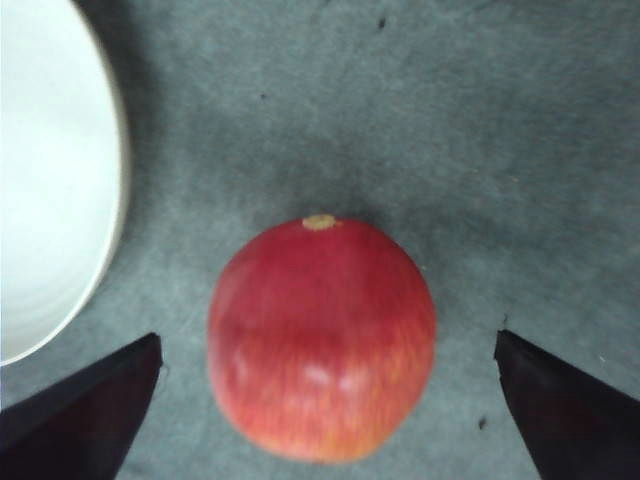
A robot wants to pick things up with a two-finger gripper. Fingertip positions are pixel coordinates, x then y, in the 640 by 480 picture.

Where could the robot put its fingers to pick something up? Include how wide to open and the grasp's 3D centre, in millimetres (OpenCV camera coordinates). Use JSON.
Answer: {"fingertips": [[218, 243], [432, 409]], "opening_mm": 90, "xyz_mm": [-2, 29, 152]}

